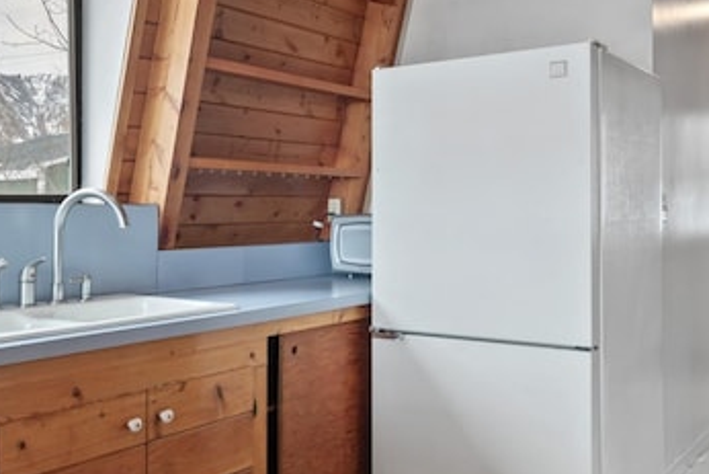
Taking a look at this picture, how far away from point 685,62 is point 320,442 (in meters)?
2.29

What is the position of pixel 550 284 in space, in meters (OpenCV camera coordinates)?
(0.62, 0.15, 2.67)

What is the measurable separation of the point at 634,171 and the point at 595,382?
754 millimetres

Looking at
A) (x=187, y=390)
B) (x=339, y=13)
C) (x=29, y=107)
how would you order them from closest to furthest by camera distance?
(x=187, y=390)
(x=29, y=107)
(x=339, y=13)

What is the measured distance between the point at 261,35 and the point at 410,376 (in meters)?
1.46

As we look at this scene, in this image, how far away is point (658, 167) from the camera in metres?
3.14

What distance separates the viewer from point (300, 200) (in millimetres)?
3830

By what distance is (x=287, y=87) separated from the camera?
11.7 ft

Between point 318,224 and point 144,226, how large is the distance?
1.07 m

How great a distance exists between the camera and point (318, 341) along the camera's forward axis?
9.58 feet

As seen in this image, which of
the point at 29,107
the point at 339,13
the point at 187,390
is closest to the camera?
the point at 187,390

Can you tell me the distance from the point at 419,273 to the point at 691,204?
1607mm

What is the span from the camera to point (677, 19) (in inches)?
141

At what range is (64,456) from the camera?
2063 millimetres

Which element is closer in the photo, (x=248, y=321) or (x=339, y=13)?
(x=248, y=321)

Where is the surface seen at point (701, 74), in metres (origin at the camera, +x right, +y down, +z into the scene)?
(1.64, -0.76, 3.97)

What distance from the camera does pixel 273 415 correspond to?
2773 millimetres

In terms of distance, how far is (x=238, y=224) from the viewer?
3.55 metres

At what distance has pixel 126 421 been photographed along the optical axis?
2.21 m

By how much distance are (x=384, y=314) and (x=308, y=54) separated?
1255mm

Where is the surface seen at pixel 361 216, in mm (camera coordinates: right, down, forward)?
(31, -87, 3566)

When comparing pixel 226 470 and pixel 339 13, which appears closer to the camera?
pixel 226 470

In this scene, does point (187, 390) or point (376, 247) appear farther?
point (376, 247)
